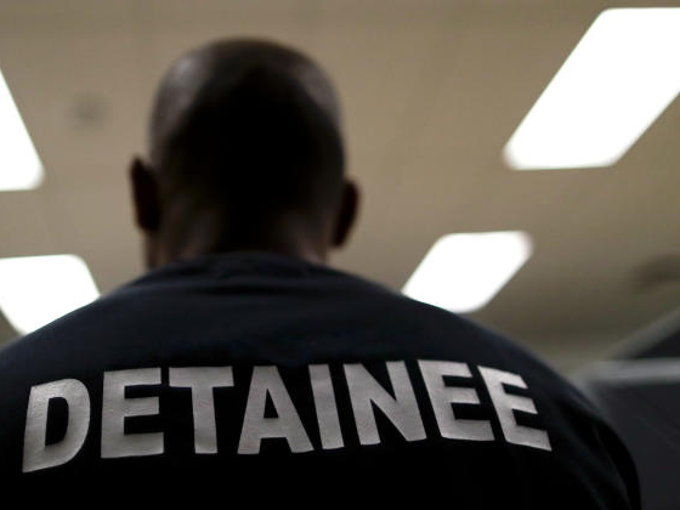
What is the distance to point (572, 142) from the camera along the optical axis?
372cm

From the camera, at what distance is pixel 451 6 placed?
8.96 ft

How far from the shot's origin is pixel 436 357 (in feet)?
1.96

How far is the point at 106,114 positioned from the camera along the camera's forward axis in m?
3.06

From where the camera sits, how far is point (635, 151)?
12.8ft

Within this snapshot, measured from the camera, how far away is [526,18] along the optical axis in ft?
9.28

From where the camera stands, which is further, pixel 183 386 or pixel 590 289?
pixel 590 289

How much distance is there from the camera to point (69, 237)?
4135 mm

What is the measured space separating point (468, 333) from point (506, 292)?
17.6 feet

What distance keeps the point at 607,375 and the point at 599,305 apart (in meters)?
5.56

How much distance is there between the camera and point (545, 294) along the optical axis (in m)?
5.97

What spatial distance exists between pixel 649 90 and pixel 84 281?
372 cm

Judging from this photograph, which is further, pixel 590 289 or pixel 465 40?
pixel 590 289

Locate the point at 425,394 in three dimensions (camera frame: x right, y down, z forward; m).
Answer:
(0.07, 0.11, 0.56)

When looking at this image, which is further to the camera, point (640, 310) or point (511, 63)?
point (640, 310)

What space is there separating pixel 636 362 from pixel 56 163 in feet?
9.37

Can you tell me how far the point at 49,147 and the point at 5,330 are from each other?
2999 mm

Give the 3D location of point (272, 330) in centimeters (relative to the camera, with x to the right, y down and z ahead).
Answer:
(-6, 6, 58)

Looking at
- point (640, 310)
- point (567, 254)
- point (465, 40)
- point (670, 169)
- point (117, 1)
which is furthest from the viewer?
point (640, 310)

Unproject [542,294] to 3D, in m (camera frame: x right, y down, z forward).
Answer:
(1.68, 0.33, 5.97)

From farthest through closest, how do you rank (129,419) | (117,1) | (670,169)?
(670,169) → (117,1) → (129,419)

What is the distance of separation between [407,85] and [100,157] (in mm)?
1545

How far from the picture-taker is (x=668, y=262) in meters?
5.58
